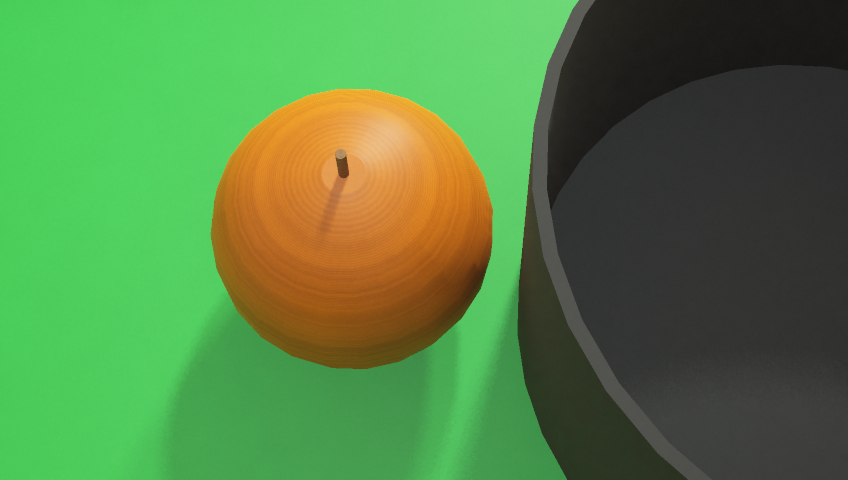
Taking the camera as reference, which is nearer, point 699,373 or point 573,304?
point 573,304

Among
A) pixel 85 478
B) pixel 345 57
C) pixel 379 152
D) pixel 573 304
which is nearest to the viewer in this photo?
pixel 573 304

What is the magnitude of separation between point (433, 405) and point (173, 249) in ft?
0.284

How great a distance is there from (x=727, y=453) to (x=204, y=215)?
0.520 feet

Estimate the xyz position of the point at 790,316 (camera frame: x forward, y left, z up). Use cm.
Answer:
(33.4, -10.0, -2.1)

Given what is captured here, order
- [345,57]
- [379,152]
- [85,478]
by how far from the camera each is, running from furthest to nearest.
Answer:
[345,57]
[85,478]
[379,152]

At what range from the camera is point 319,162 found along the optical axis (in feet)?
0.934

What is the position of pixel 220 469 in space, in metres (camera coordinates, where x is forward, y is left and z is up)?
(0.324, 0.054, -0.061)

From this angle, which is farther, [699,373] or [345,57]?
[345,57]

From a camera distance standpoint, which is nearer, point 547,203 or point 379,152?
point 547,203

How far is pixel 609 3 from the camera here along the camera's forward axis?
280 millimetres

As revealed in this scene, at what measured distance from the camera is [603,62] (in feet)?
1.008

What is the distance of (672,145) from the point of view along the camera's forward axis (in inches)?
13.93

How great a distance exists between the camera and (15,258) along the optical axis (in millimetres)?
347

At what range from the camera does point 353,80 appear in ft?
1.207

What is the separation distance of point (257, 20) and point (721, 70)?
141mm

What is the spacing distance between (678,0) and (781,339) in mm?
95

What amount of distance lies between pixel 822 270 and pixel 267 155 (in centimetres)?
15.7

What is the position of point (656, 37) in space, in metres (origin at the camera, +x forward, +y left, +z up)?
(0.323, -0.061, 0.053)

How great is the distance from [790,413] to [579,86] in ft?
0.344

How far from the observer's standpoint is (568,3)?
1.238ft

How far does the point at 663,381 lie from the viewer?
327mm

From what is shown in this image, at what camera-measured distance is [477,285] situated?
30.4 cm
